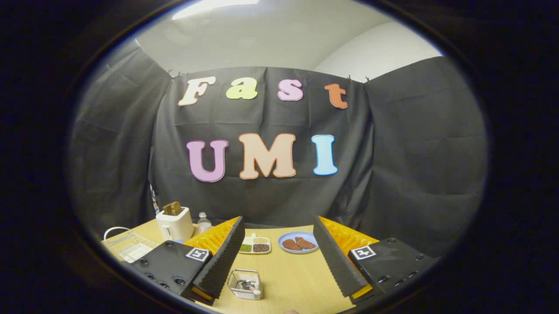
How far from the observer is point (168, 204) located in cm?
50.2

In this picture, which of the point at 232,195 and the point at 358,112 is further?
the point at 358,112

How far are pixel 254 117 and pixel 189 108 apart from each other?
52.1 cm

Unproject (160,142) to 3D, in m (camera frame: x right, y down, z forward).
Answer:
(-0.888, -0.171, 0.752)

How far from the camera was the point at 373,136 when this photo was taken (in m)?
0.931

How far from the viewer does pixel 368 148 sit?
0.916 meters

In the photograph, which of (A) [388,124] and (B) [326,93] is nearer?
(A) [388,124]

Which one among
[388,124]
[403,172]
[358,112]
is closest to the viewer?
[403,172]

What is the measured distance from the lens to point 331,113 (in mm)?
973

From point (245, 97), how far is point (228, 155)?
48.7 centimetres

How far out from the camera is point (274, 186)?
0.863 meters

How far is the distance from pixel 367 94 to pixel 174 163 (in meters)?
1.661

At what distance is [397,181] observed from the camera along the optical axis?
0.696m

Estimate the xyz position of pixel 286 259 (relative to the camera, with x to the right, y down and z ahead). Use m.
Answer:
(0.017, 0.438, 0.441)

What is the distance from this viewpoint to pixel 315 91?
3.212 feet

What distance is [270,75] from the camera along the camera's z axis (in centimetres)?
95.7

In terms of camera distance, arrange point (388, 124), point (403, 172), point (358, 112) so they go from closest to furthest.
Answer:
point (403, 172), point (388, 124), point (358, 112)

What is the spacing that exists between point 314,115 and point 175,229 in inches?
44.16

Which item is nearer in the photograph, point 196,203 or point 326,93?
point 196,203

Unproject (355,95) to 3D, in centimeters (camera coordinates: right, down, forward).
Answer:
(62.5, -66.1, 98.5)

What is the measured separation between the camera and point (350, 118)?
3.184ft

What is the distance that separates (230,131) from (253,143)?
178mm

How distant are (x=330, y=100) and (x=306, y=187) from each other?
78.1cm
